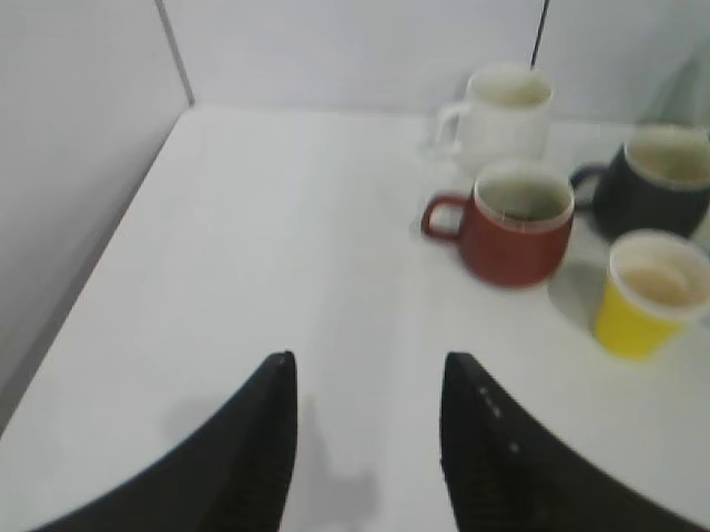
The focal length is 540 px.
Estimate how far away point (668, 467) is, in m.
0.369
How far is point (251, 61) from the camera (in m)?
0.622
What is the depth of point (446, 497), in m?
0.361
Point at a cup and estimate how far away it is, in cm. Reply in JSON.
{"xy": [511, 237], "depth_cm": 41.7}
